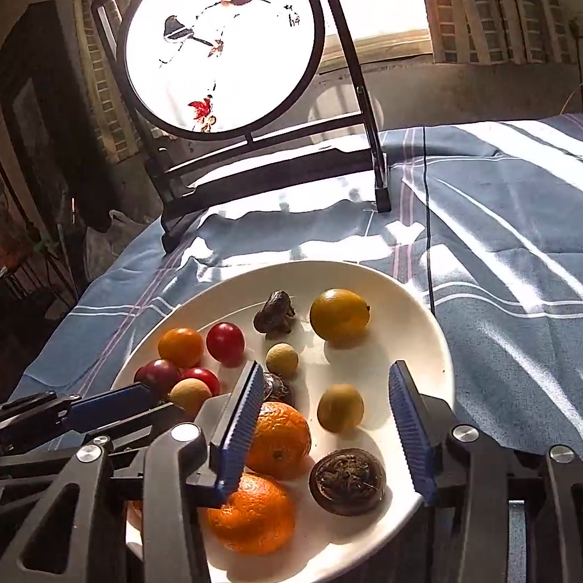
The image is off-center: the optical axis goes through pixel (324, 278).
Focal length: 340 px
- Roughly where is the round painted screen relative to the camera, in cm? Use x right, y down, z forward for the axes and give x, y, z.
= -14.2, -32.3, 35.2
